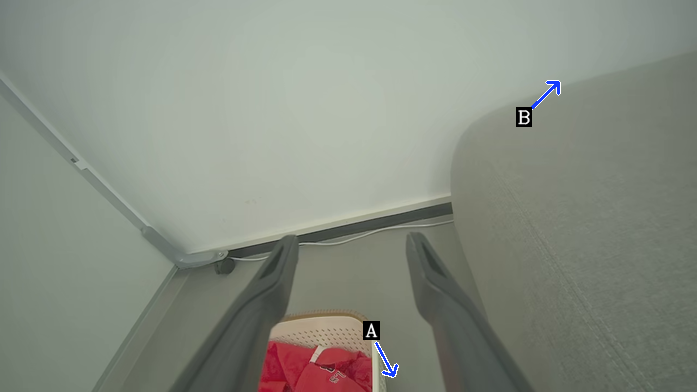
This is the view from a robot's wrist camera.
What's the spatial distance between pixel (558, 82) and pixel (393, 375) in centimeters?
70.1 cm
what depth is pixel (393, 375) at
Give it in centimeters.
52.6 cm
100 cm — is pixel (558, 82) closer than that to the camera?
yes
